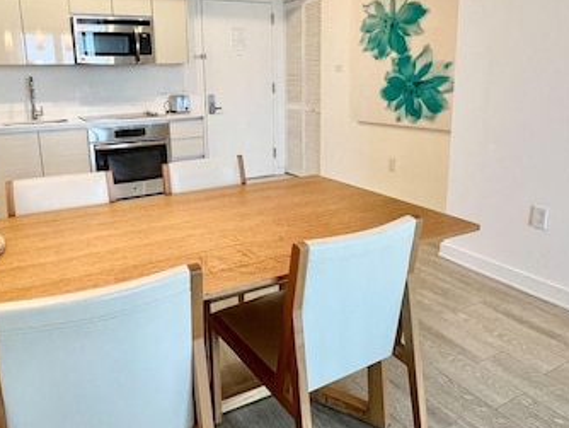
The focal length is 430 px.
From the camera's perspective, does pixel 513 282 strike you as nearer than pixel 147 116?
Yes

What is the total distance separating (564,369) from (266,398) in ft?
4.13

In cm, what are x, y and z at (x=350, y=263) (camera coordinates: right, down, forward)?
(15, 11, 108)

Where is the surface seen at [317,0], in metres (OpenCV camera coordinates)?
(0.32, -2.19, 4.27)

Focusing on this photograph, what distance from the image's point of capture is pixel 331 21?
4.17 metres

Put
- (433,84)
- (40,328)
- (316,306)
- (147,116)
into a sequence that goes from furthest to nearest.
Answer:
1. (147,116)
2. (433,84)
3. (316,306)
4. (40,328)

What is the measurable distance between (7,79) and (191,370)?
3.76 metres

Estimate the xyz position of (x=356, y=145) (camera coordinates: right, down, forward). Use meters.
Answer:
(0.67, -0.67, 4.15)

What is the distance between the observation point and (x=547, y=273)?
2.51 meters

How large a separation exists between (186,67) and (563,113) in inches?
135

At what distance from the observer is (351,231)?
1391mm

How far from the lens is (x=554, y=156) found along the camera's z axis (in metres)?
2.33

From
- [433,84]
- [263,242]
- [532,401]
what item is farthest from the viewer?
[433,84]

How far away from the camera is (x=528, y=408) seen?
5.85 ft

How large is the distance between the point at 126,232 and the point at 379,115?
9.54 feet

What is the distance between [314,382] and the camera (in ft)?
3.93

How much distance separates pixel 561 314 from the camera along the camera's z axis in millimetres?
2409

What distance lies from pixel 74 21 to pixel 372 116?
8.83ft

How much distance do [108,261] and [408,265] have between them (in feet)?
2.66

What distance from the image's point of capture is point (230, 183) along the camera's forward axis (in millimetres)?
2000

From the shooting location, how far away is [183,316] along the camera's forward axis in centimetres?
90

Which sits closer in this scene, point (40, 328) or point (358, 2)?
point (40, 328)

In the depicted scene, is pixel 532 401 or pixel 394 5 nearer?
pixel 532 401
